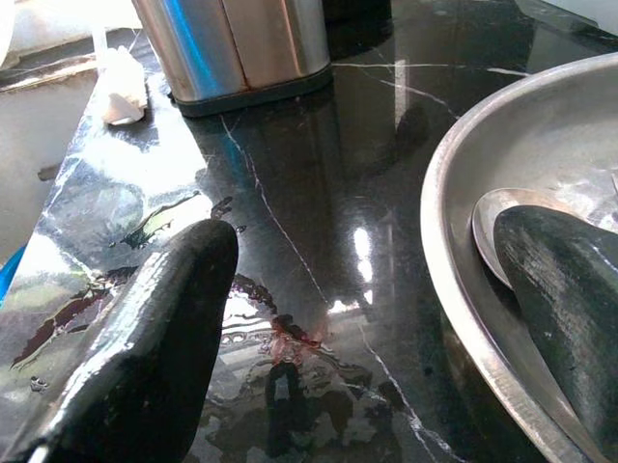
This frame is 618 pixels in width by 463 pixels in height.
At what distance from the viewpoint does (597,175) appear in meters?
0.143

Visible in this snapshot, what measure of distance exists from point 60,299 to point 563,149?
222mm

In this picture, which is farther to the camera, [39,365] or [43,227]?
[43,227]

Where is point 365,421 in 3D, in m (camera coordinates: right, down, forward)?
(0.016, 0.056, 0.108)

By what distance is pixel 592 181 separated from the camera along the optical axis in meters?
0.143

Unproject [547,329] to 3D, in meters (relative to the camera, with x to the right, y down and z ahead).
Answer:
(0.048, 0.021, 0.076)

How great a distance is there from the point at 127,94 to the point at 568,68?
0.263m

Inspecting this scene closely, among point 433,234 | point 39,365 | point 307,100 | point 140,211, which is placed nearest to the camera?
point 433,234

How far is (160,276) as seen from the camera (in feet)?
0.219

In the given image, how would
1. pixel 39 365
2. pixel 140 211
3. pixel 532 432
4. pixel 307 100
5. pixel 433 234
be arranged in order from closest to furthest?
pixel 532 432 → pixel 433 234 → pixel 39 365 → pixel 140 211 → pixel 307 100

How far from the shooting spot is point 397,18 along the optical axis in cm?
34.2

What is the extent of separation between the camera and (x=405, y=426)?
0.345 ft

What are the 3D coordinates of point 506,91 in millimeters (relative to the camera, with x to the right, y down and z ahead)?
(72, -49, 137)

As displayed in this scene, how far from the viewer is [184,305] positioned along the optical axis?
6.5cm

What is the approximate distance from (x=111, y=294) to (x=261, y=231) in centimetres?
7.0

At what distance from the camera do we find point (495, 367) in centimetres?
7.8

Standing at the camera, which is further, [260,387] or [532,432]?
[260,387]

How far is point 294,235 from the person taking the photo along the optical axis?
0.169 metres

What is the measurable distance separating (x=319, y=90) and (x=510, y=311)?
7.88 inches

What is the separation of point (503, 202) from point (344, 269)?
6.4 centimetres

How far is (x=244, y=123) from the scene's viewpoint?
0.820 feet

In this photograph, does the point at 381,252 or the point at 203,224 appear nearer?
the point at 203,224

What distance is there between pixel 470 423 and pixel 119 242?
6.71 inches
